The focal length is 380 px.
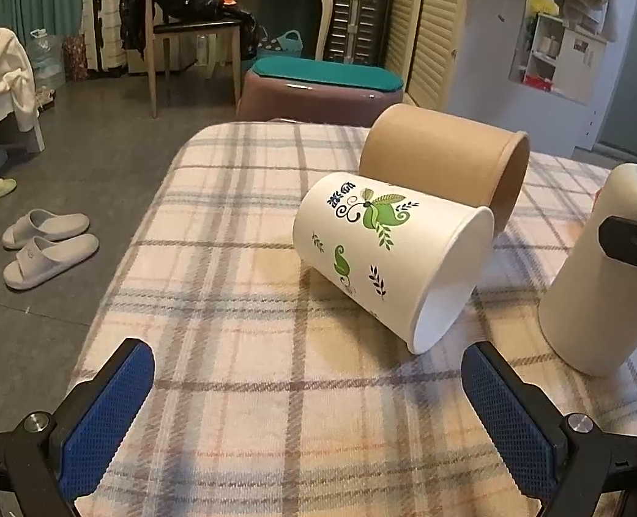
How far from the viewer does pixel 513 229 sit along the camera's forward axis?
0.26 m

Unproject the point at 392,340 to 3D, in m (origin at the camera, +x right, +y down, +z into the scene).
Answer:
(0.036, 0.039, 0.177)

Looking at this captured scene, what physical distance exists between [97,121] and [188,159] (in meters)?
1.69

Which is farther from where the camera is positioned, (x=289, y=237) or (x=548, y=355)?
(x=289, y=237)

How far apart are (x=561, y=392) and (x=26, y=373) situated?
2.907 ft

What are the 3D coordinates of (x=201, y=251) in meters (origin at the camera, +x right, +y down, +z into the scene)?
(-0.067, -0.004, 0.208)

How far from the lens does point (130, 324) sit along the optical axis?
16.4 cm

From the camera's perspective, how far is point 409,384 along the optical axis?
159mm

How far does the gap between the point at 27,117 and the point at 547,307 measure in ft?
5.44

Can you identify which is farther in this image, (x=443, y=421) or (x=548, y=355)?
(x=548, y=355)

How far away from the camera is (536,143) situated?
1197 millimetres

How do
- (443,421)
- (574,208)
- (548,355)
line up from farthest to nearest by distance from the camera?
(574,208) > (548,355) > (443,421)

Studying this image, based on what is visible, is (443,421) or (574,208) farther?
(574,208)

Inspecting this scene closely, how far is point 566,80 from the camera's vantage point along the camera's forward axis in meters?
1.10

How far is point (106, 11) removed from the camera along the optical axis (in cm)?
174.2

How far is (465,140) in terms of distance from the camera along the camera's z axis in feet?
0.61

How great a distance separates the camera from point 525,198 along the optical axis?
299 mm

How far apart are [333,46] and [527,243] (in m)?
2.15

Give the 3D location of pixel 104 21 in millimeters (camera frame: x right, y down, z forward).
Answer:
(-1384, -1522, 1796)

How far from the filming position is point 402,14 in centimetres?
175.6

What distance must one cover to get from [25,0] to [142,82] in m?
1.75

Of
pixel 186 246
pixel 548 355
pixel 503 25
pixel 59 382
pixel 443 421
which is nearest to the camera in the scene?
pixel 443 421

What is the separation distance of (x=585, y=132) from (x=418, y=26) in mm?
956
